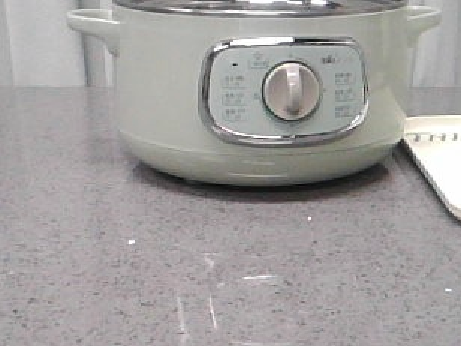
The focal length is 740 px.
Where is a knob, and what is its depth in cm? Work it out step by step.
Position in the image: (291, 86)
Endpoints: (291, 62), (291, 120)
Size in the image = 120 - 62 = 58 px
Actual size: about 3.9 cm
Distance from the camera = focal length * actual size / size in the image = 740 * 3.9 / 58 = 49.8 cm
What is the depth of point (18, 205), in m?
0.540
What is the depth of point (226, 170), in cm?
53.6
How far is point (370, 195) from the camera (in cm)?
56.1
